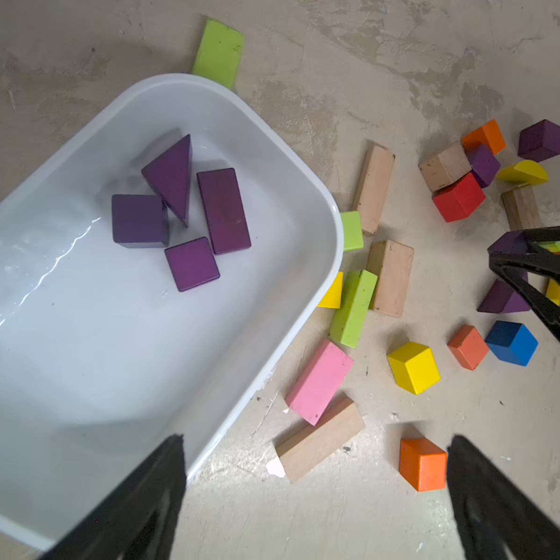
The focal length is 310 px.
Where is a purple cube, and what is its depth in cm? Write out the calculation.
Pixel: (138, 211)
Edge pixels: (140, 195), (140, 247)
Size in pixels = 247 - 195 = 52 px
Actual size ≈ 3.2 cm
Distance from the camera = focal length * actual size / size in pixels = 310 * 3.2 / 52 = 19.1 cm
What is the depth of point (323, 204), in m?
0.215
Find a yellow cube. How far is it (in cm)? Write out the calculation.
Pixel: (415, 370)
Edge pixels: (393, 375), (434, 361)
Size in pixels = sqrt((434 - 393)^2 + (375 - 361)^2) = 43 px
Actual size ≈ 3.8 cm
Distance from the camera = focal length * actual size / size in pixels = 310 * 3.8 / 43 = 27.4 cm
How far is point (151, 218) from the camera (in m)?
0.206
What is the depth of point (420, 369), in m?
0.270
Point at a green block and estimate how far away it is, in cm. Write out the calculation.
Pixel: (346, 327)
Edge pixels: (341, 344), (363, 270)
Size in pixels = sqrt((363 - 341)^2 + (344 - 270)^2) = 77 px
Actual size ≈ 5.9 cm
Distance from the camera = focal length * actual size / size in pixels = 310 * 5.9 / 77 = 23.8 cm
